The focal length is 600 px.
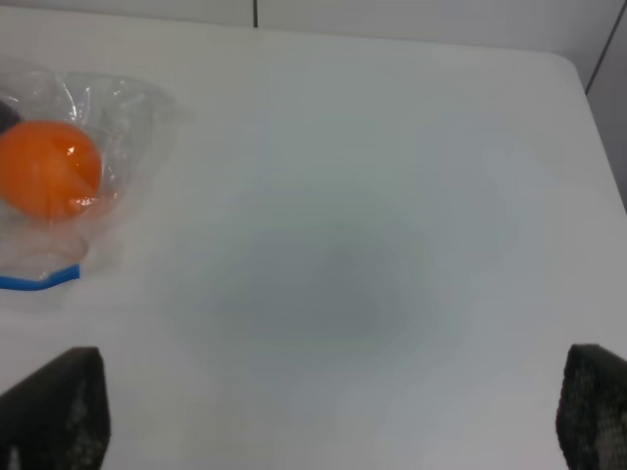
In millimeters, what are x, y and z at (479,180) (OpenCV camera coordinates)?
(139, -48, 519)

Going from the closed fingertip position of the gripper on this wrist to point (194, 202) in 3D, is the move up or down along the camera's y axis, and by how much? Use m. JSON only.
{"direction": "up", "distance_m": 0.057}

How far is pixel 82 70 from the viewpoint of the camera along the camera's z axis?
59.0cm

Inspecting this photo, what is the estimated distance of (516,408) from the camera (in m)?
0.381

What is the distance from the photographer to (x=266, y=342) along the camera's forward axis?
404mm

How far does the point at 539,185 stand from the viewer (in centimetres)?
51.9

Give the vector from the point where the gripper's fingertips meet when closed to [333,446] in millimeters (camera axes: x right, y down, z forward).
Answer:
(6, 97, 240)

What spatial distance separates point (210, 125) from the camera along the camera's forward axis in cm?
55.0

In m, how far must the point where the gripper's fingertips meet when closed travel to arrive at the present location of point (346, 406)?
0.268

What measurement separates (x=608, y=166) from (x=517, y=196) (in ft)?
0.339

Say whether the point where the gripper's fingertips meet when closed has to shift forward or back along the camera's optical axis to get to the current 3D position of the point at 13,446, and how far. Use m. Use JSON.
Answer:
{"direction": "back", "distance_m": 0.028}

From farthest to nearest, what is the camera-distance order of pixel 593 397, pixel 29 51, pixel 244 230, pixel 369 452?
pixel 29 51 → pixel 244 230 → pixel 369 452 → pixel 593 397

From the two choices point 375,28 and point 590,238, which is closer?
point 590,238

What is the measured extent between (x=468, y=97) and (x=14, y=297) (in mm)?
445

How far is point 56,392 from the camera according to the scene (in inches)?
4.12

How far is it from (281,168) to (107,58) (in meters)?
0.241

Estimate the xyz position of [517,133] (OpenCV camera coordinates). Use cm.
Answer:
(18.6, -9.6, 56.5)

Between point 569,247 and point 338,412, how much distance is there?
0.234m

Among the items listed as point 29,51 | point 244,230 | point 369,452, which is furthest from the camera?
point 29,51

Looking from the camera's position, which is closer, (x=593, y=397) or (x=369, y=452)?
(x=593, y=397)

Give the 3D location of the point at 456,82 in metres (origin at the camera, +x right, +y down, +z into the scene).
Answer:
(0.140, -0.157, 0.617)

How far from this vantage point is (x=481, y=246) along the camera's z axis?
0.469 m

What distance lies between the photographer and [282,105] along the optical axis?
1.894ft

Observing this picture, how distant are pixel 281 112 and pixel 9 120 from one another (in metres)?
0.238

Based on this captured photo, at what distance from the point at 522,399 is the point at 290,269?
18.1 cm

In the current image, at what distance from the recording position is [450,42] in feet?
2.181

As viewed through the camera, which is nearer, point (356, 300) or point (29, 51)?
point (356, 300)
